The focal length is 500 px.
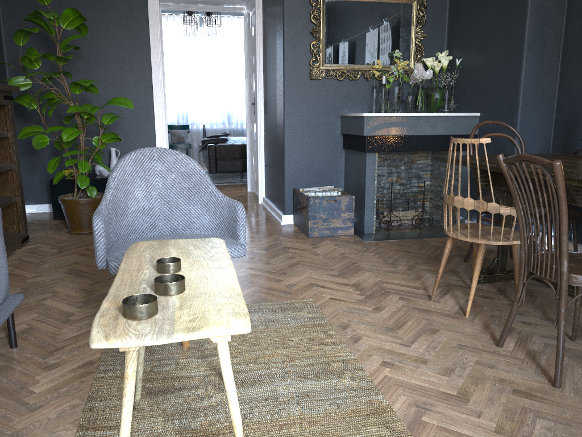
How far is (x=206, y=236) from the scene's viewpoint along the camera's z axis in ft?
7.52

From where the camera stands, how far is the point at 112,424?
1586 millimetres

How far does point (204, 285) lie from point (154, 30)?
4473mm

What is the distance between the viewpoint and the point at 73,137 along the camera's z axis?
3891mm

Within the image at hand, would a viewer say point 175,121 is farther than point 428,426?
Yes

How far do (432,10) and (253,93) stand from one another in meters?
2.47

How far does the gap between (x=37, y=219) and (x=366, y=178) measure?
3.11 m

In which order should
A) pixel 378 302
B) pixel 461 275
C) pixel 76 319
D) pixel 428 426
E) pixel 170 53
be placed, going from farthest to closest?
pixel 170 53
pixel 461 275
pixel 378 302
pixel 76 319
pixel 428 426

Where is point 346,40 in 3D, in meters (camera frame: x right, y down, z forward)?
(0.48, -1.60, 4.32)

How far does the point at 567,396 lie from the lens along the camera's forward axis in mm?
1742

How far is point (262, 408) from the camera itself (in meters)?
1.67

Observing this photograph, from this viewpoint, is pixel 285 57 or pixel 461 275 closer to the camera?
pixel 461 275

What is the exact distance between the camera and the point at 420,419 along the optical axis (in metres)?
1.61

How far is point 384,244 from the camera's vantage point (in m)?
3.80

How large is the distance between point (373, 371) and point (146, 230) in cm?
119

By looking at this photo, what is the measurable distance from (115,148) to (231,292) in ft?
14.6

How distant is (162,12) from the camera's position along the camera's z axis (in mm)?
9393

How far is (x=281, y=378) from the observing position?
1.86 m

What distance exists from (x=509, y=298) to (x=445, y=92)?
7.01ft

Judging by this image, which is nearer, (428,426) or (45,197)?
(428,426)

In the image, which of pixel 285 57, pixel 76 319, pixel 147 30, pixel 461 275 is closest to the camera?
pixel 76 319

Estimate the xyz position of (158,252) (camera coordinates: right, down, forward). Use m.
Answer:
(-0.40, 0.08, 1.53)

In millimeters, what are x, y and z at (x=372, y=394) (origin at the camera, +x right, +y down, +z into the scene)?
(284, 583, 1756)
